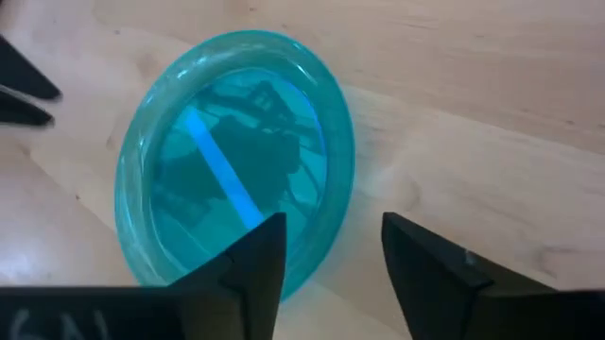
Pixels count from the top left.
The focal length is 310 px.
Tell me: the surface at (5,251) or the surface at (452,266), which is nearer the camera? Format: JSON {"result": "surface at (452,266)"}
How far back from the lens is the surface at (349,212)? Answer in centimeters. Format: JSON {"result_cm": 14.6}
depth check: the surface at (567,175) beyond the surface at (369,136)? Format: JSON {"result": false}
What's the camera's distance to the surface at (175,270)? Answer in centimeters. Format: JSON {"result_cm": 17.8}
